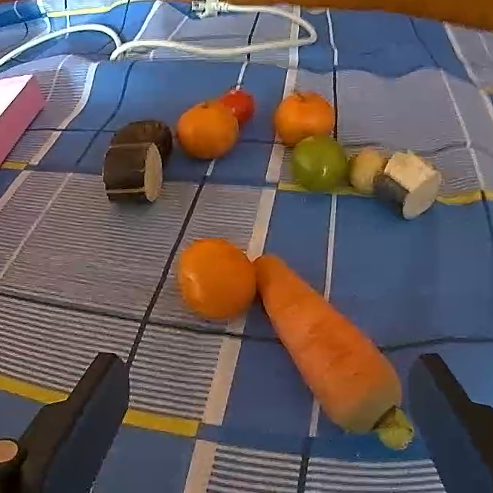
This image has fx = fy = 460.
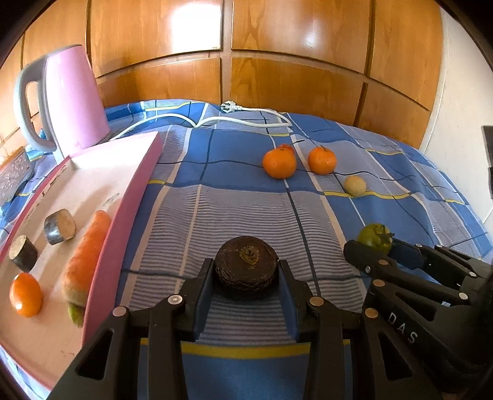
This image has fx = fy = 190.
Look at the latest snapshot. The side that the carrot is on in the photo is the left.
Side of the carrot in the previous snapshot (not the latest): right.
